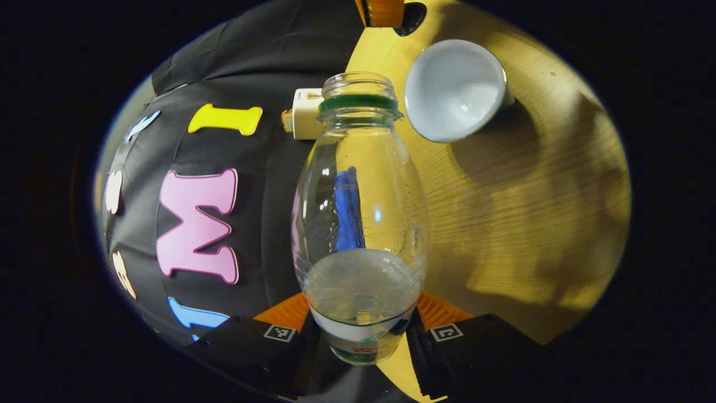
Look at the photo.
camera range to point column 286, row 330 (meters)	0.063
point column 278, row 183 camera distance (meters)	0.502
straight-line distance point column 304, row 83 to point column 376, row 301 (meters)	0.729
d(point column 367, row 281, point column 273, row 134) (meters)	0.612
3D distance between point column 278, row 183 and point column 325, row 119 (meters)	0.482
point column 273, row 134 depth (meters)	0.514
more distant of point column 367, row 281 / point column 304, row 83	point column 304, row 83
